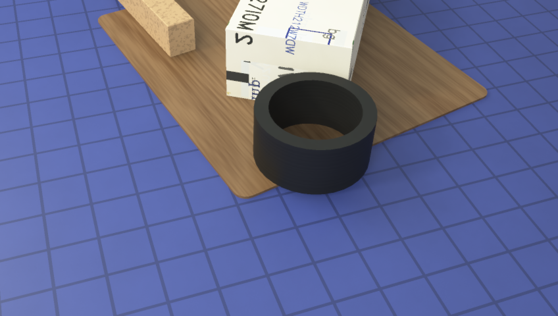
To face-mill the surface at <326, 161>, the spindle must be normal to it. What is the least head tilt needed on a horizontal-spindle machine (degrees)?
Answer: 0 deg.
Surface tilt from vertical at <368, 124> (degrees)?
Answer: 90 deg.
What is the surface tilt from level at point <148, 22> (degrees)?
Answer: 90 deg.
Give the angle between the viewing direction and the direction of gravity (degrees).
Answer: 47 deg.
